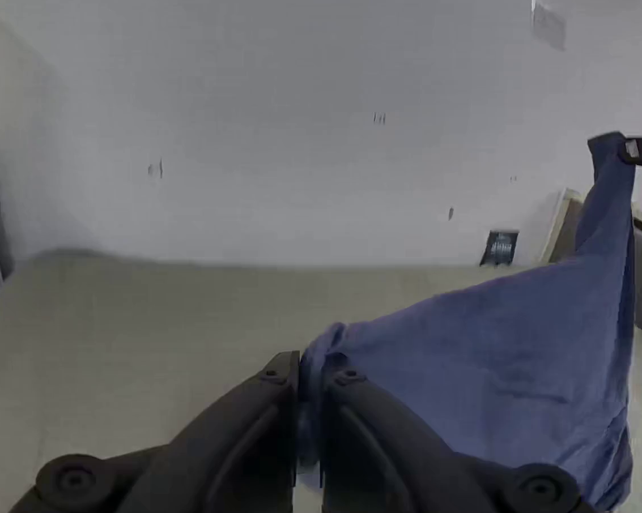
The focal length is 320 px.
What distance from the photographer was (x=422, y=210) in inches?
41.38

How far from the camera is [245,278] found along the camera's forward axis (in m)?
0.891

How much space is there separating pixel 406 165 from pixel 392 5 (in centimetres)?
49.4

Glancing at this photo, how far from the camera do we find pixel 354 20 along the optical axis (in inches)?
28.17

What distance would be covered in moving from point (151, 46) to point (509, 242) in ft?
4.785

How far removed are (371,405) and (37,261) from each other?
42.38 inches

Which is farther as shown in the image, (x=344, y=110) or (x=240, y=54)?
(x=344, y=110)

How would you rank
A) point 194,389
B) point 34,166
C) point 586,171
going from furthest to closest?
point 586,171 → point 34,166 → point 194,389

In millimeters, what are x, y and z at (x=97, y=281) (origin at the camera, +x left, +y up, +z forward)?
(598, -81, 731)

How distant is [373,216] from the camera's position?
3.343 ft

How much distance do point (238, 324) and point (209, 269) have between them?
0.257 metres

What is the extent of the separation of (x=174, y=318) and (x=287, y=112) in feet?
1.985

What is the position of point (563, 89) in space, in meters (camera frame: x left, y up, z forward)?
(-0.993, 0.643, 0.933)

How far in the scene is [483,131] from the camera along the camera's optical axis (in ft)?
3.134

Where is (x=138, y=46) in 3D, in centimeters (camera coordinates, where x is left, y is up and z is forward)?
(48.7, 54.6, 63.3)

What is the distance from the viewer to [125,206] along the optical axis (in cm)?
83.8

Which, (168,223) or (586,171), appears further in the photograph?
(586,171)

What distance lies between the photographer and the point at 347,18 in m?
0.709

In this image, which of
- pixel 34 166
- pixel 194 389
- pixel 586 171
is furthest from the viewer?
pixel 586 171

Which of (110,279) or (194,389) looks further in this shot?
(110,279)

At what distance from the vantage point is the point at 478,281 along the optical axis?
105.6 cm

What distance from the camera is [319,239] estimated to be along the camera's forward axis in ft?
3.335

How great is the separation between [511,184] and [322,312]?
889 mm
